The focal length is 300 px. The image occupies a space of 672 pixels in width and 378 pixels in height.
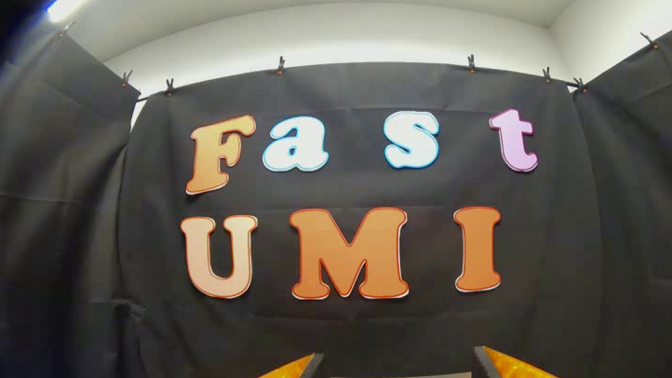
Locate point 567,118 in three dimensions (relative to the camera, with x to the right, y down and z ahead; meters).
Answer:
(0.981, -0.407, 1.000)

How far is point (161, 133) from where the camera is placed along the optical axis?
119.0 centimetres

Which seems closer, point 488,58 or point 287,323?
point 287,323

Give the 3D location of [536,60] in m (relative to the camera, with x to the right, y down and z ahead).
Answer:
(1.225, -1.042, 1.471)

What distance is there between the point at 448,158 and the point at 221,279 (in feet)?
3.105

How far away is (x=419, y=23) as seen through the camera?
1.630 meters

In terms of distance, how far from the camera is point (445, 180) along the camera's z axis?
0.977m

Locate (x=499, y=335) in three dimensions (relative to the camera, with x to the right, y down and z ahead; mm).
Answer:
(541, 570, 792)

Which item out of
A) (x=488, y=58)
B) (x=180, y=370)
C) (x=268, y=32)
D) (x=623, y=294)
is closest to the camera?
(x=623, y=294)

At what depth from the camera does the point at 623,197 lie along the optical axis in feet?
2.463

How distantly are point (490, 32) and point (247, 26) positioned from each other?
1.685 meters

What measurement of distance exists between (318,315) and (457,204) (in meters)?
0.629

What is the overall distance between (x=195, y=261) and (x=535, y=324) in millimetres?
1269

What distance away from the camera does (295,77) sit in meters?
1.225

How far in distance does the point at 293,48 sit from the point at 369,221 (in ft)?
4.374

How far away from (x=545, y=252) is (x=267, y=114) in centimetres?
122.3

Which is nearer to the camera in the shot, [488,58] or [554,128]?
[554,128]

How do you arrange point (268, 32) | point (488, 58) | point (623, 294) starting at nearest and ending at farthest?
point (623, 294) < point (488, 58) < point (268, 32)

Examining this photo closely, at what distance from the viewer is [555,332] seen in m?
0.746

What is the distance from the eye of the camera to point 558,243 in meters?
0.847

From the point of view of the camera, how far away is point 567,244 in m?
0.838

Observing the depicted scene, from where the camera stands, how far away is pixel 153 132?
1182 millimetres
